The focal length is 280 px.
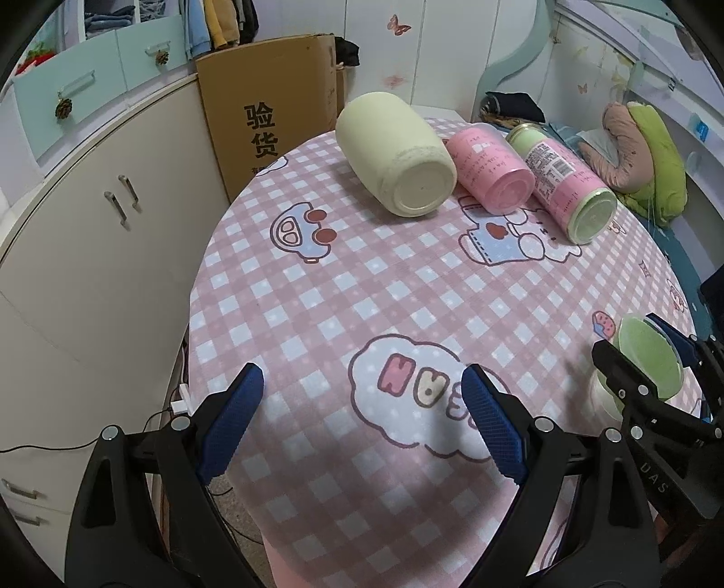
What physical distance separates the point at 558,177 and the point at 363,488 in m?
0.277

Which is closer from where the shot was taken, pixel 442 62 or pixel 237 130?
pixel 237 130

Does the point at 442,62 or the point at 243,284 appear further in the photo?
the point at 442,62

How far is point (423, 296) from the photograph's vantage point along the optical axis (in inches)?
6.76

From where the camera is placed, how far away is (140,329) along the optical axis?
0.587m

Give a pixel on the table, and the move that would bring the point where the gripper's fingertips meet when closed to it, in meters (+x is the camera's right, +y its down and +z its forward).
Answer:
[362, 289], offset (0.000, -0.036, 0.043)

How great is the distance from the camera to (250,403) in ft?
0.335

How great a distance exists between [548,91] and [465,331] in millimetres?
1899

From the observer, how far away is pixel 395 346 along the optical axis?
0.151 meters

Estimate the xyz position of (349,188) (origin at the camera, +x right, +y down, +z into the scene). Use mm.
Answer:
(-12, -92, 239)

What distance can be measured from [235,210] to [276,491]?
217 mm

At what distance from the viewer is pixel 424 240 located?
0.201 m

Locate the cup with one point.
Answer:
[646, 367]

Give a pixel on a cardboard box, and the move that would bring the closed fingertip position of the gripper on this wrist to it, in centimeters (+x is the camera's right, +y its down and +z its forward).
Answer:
(267, 113), offset (-32.4, -63.8, 63.4)

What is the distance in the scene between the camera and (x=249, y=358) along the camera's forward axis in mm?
144

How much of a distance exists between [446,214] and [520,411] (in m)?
0.180

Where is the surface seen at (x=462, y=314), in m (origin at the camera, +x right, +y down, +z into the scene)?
(0.062, 0.014, 0.165)

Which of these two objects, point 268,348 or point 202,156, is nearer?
point 268,348

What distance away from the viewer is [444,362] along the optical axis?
0.146 metres

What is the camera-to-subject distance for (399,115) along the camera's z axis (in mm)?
183
